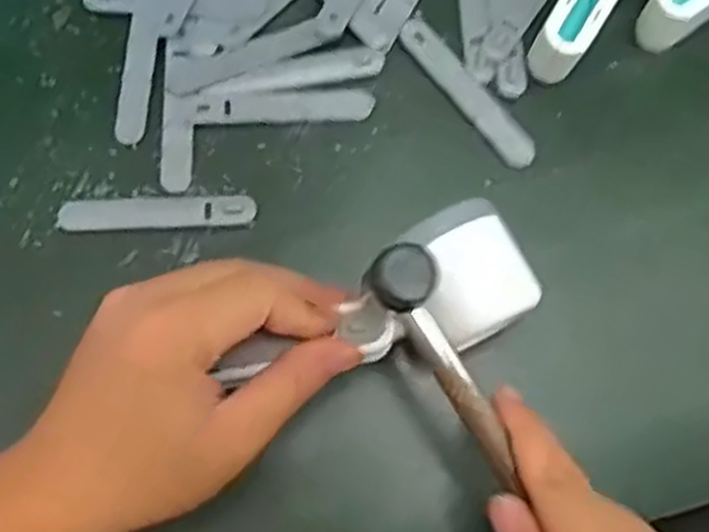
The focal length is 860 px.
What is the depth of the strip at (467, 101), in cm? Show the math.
Edge pixels: (406, 24), (530, 165)
True size ≈ 9.7 cm
Size in pixels = √((530 - 406)² + (165 - 24)²) = 188 px
Depth = focal length × true size / size in pixels = 860 × 9.7 / 188 = 44.4 cm
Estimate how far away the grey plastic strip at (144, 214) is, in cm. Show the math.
Edge pixels: (56, 217), (257, 210)
True size ≈ 10.0 cm
Size in pixels = √((257 - 56)² + (217 - 210)²) = 201 px
Depth = focal length × true size / size in pixels = 860 × 10.0 / 201 = 42.8 cm
